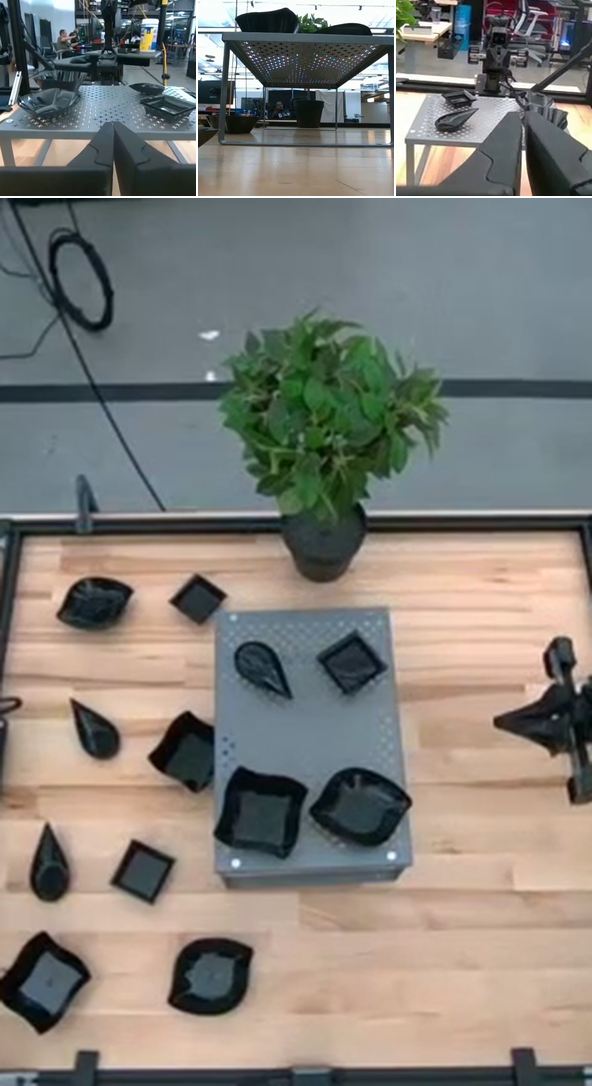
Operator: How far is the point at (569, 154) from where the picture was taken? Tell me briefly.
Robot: The camera depth at the point at (569, 154) is 74 mm.
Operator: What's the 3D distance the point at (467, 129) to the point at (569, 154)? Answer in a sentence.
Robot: In the real scene, the point at (467, 129) and the point at (569, 154) are separated by 545 mm, point to point.
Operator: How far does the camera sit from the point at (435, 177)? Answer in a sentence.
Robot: Along the camera's viewing axis, the point at (435, 177) is 673 mm out.
